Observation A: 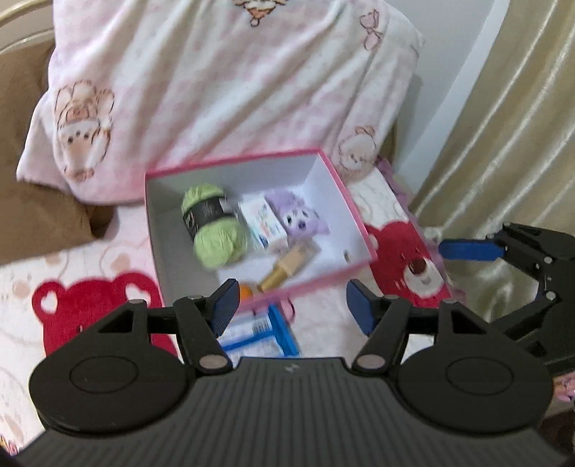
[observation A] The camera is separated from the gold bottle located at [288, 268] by 0.40 m.
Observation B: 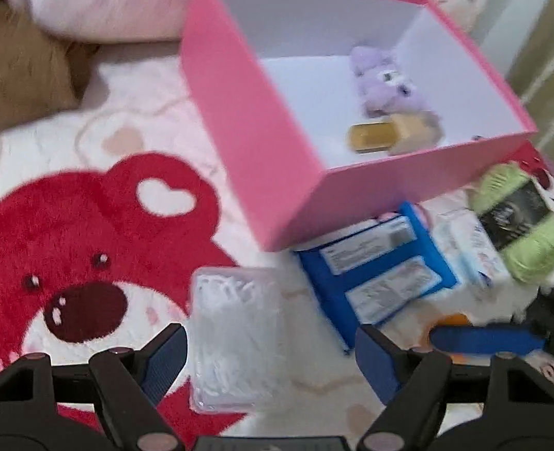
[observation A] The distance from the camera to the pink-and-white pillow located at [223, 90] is 0.33 m.
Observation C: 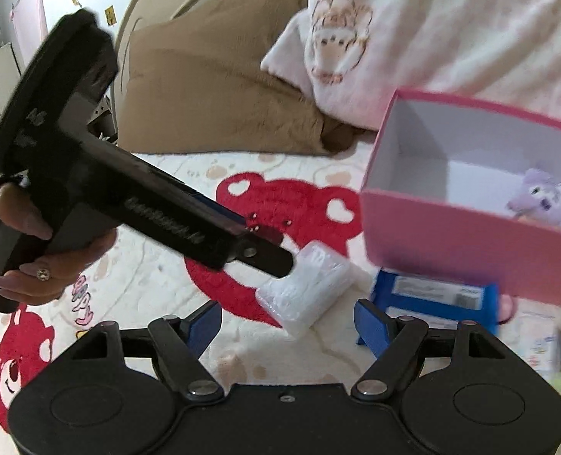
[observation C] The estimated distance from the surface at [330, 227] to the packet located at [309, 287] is 0.10 m.
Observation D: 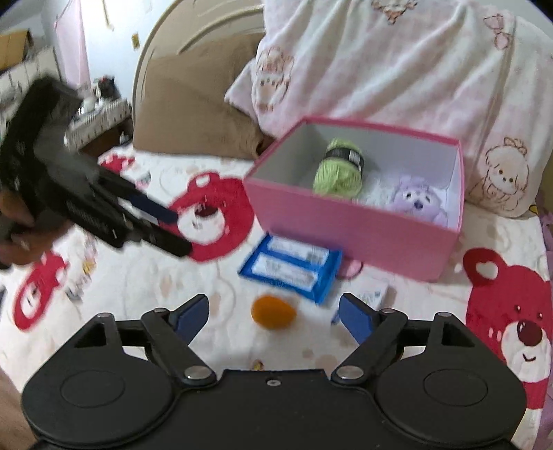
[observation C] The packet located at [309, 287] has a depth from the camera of 0.26 m.
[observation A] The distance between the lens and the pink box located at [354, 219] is 0.39 m.
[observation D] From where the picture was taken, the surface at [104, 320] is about 0.07 m away.
